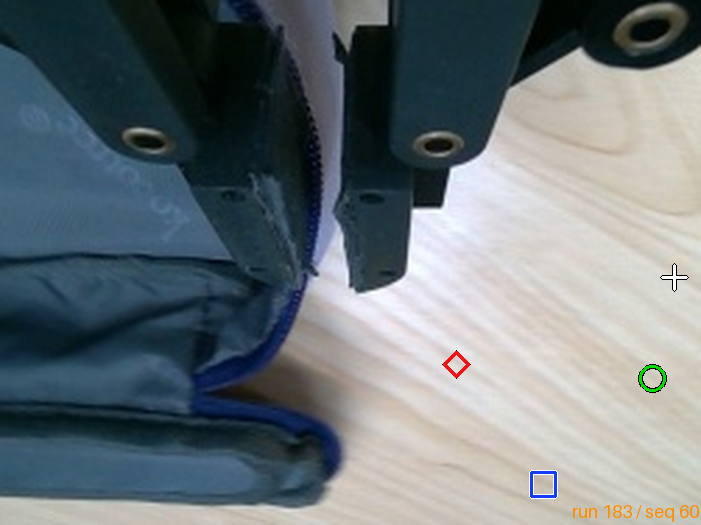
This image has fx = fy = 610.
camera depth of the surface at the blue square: 242mm
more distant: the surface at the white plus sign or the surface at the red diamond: The surface at the red diamond
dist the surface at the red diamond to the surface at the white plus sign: 72mm
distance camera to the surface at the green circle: 201mm
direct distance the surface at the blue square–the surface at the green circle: 69mm
